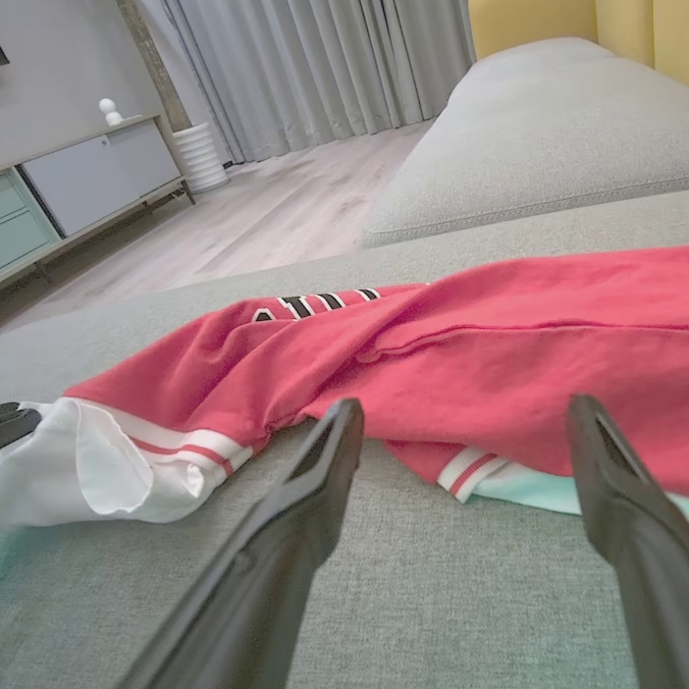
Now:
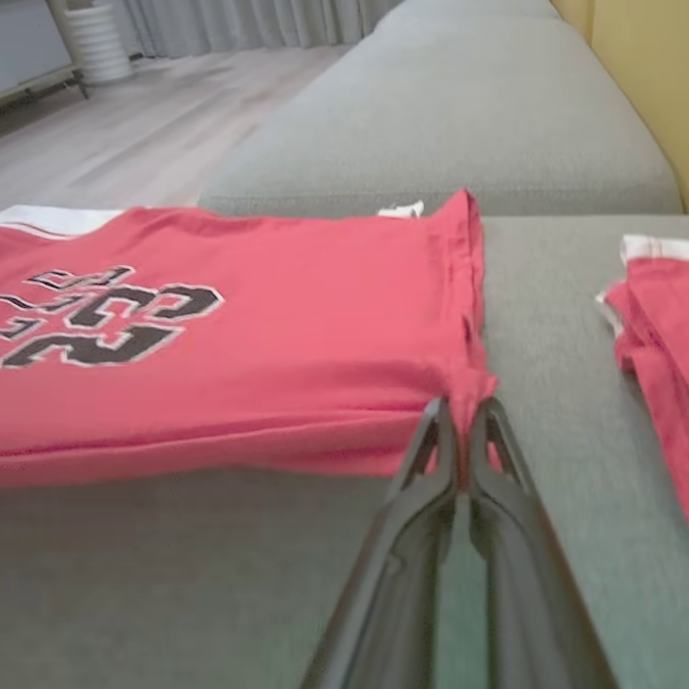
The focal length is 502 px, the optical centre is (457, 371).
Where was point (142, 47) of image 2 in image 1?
[231, 156]
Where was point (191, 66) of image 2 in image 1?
[276, 165]
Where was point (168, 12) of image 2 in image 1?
[252, 123]
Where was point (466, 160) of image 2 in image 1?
[596, 166]
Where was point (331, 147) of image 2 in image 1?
[471, 177]
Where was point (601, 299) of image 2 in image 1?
out of view
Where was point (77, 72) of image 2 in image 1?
[184, 183]
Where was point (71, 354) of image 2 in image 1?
hidden
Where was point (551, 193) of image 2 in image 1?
[682, 179]
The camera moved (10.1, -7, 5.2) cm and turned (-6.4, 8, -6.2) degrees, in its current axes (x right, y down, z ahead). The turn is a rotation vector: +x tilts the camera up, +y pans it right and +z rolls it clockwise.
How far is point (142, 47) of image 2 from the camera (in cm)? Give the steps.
In image 1: (231, 156)
Lens distortion: too large to triangulate
Depth ≈ 322.4 cm
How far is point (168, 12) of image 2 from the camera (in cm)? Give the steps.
In image 1: (252, 123)
Lens distortion: too large to triangulate
Depth ≈ 309.8 cm
